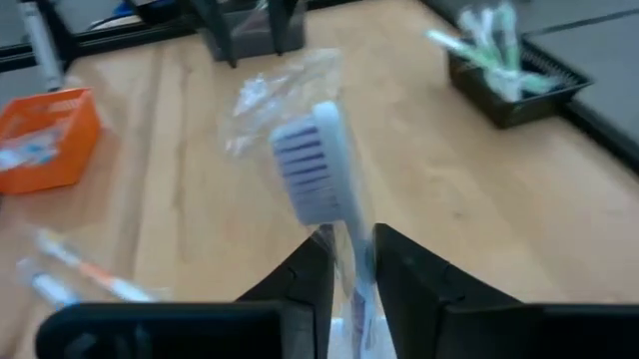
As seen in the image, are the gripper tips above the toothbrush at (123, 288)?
Yes.

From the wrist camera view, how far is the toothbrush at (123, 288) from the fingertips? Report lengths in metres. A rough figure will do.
Looks like 0.29m.

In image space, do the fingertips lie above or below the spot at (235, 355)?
The fingertips appear above the spot at (235, 355) in the image.

